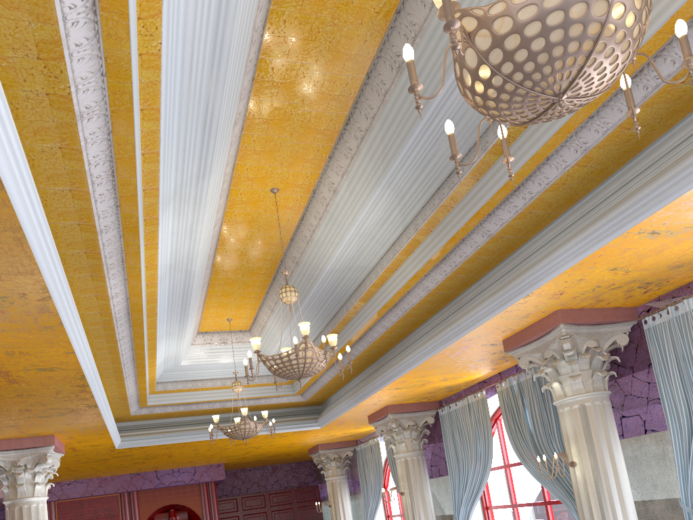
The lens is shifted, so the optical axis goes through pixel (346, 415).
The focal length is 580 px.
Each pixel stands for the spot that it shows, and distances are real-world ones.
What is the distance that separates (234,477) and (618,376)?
13618 mm

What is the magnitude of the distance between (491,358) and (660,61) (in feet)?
15.3

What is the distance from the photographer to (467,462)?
32.5ft

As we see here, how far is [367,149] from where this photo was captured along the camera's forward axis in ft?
17.2

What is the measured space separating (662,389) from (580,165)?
9.07 ft

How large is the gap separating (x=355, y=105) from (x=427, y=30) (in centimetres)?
107

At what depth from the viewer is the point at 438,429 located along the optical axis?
36.2 ft

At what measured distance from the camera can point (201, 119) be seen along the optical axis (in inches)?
166

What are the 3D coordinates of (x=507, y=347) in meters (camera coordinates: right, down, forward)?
(1.93, -0.83, 6.95)

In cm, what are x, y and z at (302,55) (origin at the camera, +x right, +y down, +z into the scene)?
(-34, -273, 440)

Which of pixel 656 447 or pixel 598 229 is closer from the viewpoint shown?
pixel 598 229

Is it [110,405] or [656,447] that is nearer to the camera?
[656,447]

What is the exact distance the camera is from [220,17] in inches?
134

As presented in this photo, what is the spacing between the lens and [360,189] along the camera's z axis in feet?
18.6

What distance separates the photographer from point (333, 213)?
626 centimetres

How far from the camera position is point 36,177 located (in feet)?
11.7

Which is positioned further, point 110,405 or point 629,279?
point 110,405

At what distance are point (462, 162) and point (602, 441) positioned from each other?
3.28 meters

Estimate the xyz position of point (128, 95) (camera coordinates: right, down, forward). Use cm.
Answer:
(-118, -174, 315)

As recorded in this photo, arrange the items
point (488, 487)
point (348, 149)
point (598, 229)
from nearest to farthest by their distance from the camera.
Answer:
point (598, 229) → point (348, 149) → point (488, 487)

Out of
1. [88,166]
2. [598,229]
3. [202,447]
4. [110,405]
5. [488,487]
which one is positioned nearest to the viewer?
[88,166]

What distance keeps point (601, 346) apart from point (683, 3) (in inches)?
149

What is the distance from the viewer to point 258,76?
14.9 feet
